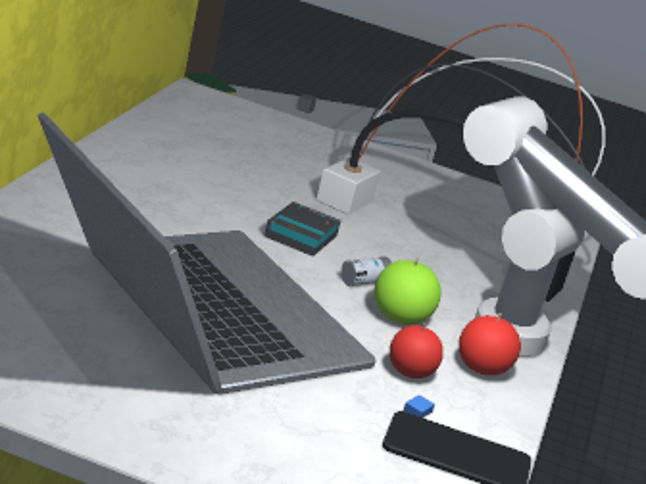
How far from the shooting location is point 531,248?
4.939 ft

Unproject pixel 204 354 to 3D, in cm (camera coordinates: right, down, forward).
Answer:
(-12.0, 11.4, 129.9)

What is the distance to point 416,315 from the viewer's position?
1538 millimetres

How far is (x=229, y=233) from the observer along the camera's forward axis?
1.659 meters

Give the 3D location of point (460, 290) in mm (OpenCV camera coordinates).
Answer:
(182, 65, 1690)

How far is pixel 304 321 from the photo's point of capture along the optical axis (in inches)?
58.95

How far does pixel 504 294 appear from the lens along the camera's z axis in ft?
5.120

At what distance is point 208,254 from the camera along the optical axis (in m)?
1.593

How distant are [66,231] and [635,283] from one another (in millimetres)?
691

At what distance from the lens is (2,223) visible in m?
1.569

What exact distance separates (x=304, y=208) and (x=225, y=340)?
0.372m

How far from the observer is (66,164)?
56.02 inches

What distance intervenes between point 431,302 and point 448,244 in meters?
0.286

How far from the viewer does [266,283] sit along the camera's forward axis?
1.560 metres

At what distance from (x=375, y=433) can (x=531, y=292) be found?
12.25 inches

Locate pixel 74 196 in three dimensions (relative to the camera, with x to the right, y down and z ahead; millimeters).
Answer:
(-286, -52, 1479)
